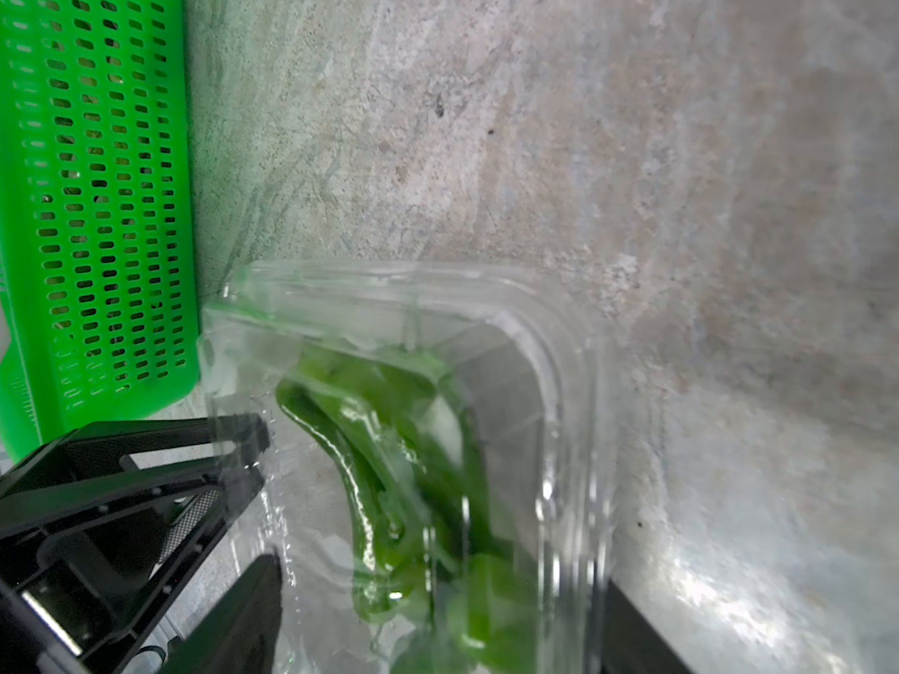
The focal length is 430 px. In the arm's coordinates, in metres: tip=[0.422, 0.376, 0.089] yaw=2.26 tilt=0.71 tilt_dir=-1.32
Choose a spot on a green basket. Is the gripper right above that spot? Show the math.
Green basket: pixel (36, 39)
Where the gripper would land: (559, 456)
Gap right in the picture ≈ -0.204 m
Gap up in the picture ≈ 0.147 m
Picture right, in the arm's axes = (cos(yaw), sin(yaw)) = (cos(2.26), sin(2.26)) = (-0.636, 0.772)
Picture up, in the arm's axes = (-sin(yaw), cos(yaw)) = (-0.772, -0.636)
Move = gap right × picture right + gap up × picture up = -0.204 × (-0.636, 0.772) + 0.147 × (-0.772, -0.636) = (0.016, -0.251) m
Target = tip + move = (0.422, 0.376) + (0.016, -0.251) = (0.438, 0.125) m
Length of the move = √(0.016² + (-0.251)²) = 0.252 m
Lined up (within 0.02 m)? 0.252 ≥ 0.02, so no
